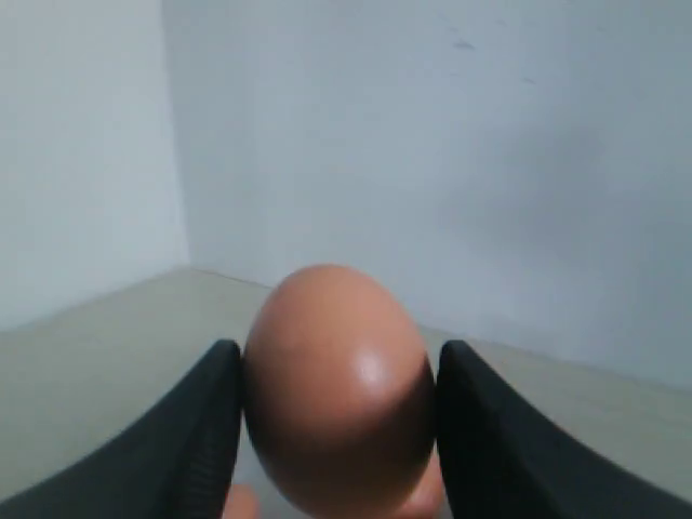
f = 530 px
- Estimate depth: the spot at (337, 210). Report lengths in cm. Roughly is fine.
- about 64 cm
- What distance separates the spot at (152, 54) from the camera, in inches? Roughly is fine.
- about 30 in
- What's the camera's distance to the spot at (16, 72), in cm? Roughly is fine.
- about 63 cm
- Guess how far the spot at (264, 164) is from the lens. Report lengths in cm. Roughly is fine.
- about 70 cm
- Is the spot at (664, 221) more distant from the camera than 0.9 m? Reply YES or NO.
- NO
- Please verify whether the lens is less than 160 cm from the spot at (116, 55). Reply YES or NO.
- YES
